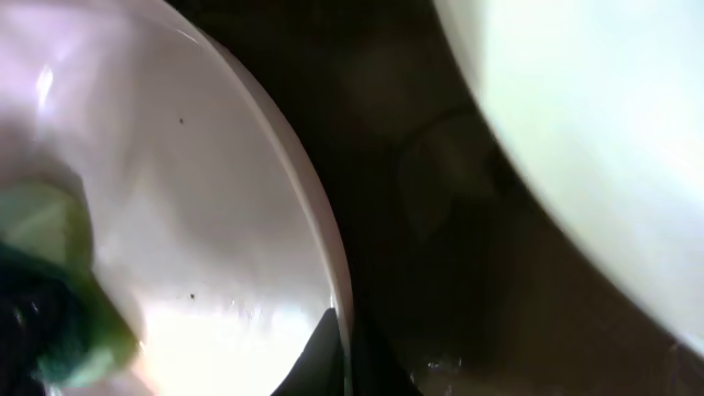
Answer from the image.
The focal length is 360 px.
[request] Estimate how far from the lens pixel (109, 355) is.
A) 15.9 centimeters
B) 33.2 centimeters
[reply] A) 15.9 centimeters
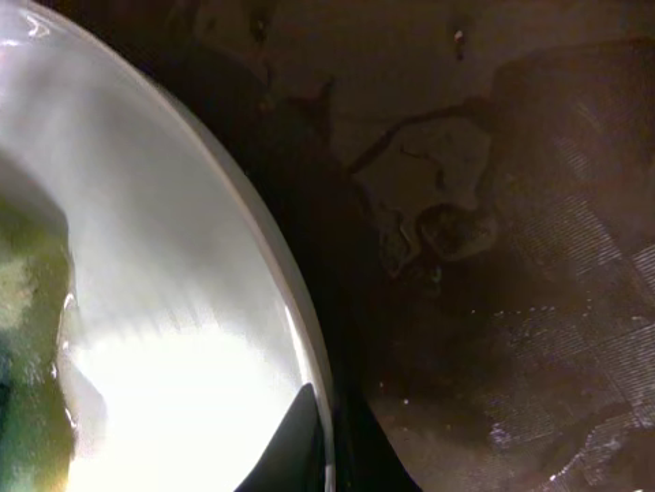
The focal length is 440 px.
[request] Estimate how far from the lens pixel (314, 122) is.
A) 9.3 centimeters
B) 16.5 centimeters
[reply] A) 9.3 centimeters
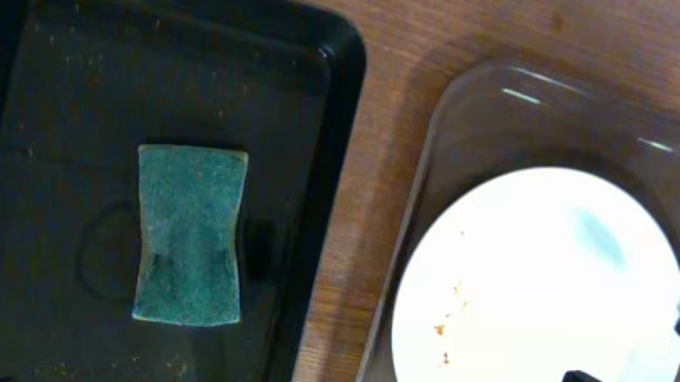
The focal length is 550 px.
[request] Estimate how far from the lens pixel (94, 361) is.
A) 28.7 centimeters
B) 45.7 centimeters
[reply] A) 28.7 centimeters
